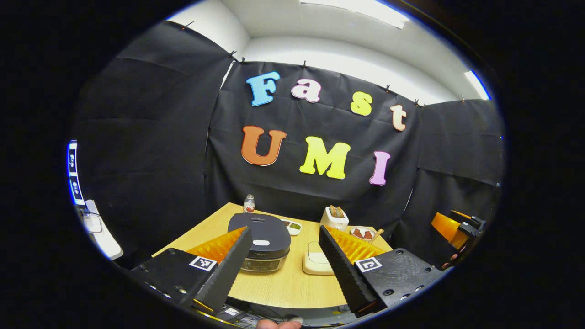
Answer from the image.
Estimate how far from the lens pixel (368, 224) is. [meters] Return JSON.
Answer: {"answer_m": 0.952}
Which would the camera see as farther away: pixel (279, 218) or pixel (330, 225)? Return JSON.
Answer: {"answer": "pixel (279, 218)"}
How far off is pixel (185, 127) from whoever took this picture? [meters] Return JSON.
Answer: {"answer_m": 0.716}
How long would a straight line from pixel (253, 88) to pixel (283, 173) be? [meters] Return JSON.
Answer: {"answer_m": 0.767}
